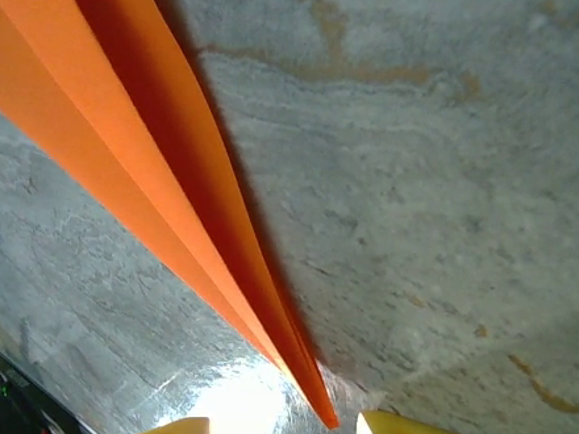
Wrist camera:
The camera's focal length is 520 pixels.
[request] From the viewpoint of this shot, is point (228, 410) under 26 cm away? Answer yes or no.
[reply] Yes.
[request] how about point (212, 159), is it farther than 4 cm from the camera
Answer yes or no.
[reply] Yes.
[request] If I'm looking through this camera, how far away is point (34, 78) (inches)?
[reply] About 4.5 in.
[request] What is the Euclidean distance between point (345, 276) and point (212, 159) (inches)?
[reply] About 1.1 in.
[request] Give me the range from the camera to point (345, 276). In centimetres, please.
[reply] About 7.8 cm.
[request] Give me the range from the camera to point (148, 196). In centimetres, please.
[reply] About 10.3 cm.
